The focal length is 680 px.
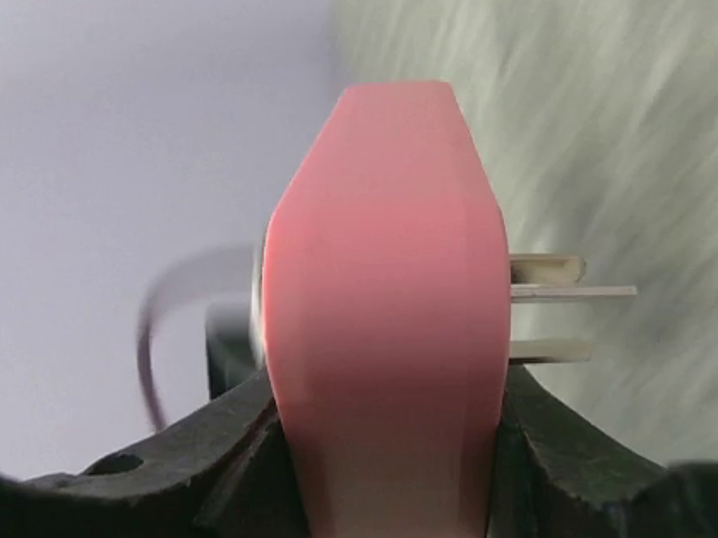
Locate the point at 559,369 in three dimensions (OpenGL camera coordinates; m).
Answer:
(0.129, -0.065, -0.424)

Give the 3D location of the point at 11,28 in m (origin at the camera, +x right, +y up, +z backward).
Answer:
(-0.348, 0.243, -0.705)

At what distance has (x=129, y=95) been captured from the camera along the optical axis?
912 millimetres

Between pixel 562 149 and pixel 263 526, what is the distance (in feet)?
0.953

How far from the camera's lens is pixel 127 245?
91.8 centimetres

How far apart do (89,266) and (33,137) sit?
189 millimetres

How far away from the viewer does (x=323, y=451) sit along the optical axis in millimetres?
92

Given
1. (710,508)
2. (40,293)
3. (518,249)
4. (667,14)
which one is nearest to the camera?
(710,508)

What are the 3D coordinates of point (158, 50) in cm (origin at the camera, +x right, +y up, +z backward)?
(-23.8, 26.2, -82.4)

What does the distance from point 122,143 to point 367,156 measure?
913 mm

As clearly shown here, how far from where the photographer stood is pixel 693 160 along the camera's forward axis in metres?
0.243

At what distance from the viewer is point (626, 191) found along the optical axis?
0.294m

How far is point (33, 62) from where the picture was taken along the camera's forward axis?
77.5 centimetres

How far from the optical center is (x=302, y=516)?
0.114m

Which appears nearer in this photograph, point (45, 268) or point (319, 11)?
point (319, 11)

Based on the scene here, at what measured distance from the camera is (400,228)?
3.25 inches

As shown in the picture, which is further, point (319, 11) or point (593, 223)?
point (319, 11)

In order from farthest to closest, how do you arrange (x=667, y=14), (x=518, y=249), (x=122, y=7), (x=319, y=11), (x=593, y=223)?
(x=319, y=11) → (x=122, y=7) → (x=518, y=249) → (x=593, y=223) → (x=667, y=14)

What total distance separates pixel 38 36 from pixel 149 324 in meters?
0.363

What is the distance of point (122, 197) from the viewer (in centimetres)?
92.7

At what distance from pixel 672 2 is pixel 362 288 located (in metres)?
0.212

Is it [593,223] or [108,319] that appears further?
[108,319]

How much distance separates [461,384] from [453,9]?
0.391m
